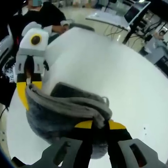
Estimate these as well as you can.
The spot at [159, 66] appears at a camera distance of 1.254 m.
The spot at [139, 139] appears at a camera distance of 0.182 m.
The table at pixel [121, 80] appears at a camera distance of 0.289 m.
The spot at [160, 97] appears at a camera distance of 0.274 m.
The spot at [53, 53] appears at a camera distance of 0.316 m.
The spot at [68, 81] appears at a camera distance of 0.265 m.
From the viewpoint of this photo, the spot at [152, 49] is 1.324 m away.
